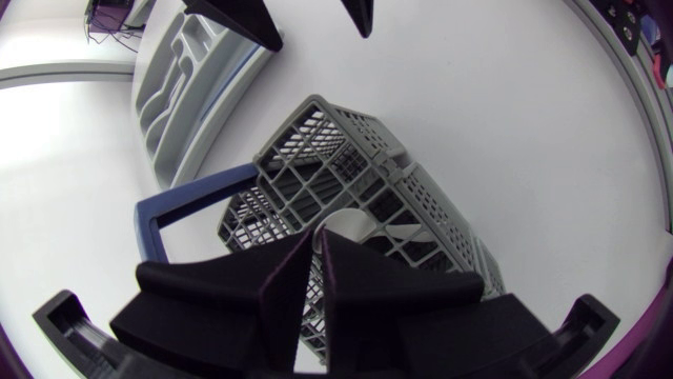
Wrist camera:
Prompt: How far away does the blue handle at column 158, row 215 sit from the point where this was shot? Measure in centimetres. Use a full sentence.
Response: From the lens, the blue handle at column 158, row 215 is about 9 centimetres away.

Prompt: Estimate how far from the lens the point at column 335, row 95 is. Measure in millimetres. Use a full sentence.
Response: The camera sees the point at column 335, row 95 at a depth of 250 millimetres.

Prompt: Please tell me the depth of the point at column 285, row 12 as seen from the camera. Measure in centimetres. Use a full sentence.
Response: Seen from the camera, the point at column 285, row 12 lies at a depth of 26 centimetres.

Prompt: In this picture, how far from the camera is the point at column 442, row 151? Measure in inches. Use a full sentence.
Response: Along the camera's viewing axis, the point at column 442, row 151 is 8 inches out.

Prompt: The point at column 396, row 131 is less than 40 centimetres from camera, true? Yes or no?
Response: Yes.

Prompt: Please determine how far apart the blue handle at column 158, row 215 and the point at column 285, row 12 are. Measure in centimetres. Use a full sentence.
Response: The distance of the blue handle at column 158, row 215 from the point at column 285, row 12 is about 29 centimetres.

